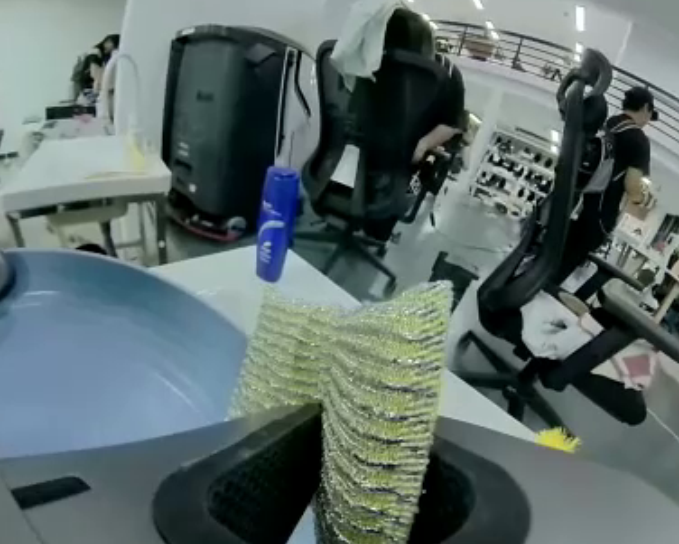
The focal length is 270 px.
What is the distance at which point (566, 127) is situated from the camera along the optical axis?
0.445 m

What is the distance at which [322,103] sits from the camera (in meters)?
1.015

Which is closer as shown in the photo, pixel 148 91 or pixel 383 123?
pixel 383 123

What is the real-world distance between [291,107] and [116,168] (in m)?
0.944

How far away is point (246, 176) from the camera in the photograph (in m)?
1.296

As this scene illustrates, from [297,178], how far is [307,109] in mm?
1279

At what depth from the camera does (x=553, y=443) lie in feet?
0.783

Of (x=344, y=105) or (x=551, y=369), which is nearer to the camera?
(x=551, y=369)

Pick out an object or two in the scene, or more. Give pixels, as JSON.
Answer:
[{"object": "folded scrubber", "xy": [369, 402]}]

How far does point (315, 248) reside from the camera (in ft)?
5.119

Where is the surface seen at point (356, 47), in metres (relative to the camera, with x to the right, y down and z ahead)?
(0.050, -0.697, 0.710)

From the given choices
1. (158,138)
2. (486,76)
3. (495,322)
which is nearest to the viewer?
(495,322)

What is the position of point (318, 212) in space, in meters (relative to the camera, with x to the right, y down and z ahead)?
(-0.092, -0.264, 1.190)

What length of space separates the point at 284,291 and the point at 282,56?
1.234 m

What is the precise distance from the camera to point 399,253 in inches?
73.72

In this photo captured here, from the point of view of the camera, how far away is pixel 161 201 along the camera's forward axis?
0.715 m

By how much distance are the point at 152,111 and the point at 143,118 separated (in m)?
0.062

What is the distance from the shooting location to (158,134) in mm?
1248
